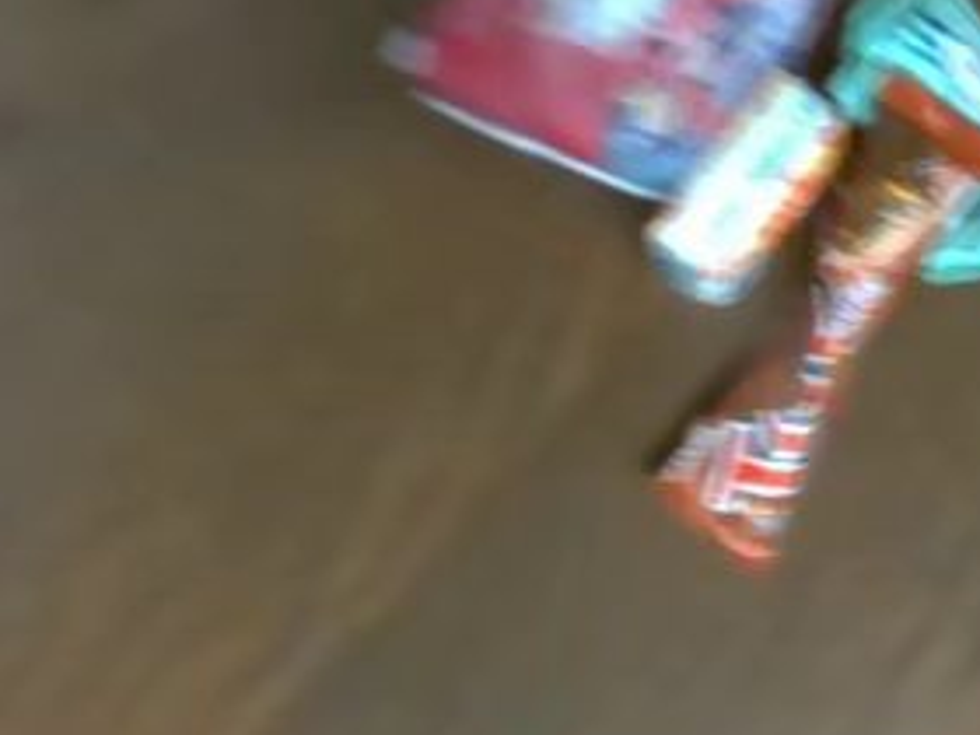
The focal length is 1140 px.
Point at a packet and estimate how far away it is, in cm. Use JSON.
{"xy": [932, 155], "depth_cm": 38.5}
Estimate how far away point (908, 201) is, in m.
0.387
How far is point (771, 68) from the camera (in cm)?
38.4
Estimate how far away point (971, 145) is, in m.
0.383
